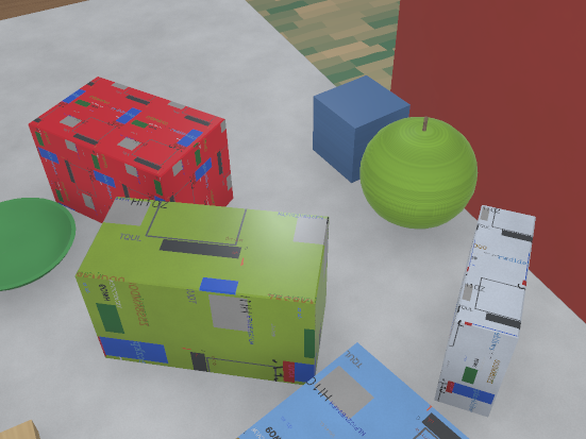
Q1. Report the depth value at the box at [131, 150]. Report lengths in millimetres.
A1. 407 millimetres

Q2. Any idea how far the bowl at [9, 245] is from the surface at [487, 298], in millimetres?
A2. 325 millimetres

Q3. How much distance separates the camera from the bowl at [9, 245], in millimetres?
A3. 445 millimetres

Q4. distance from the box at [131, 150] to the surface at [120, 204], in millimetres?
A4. 54 millimetres

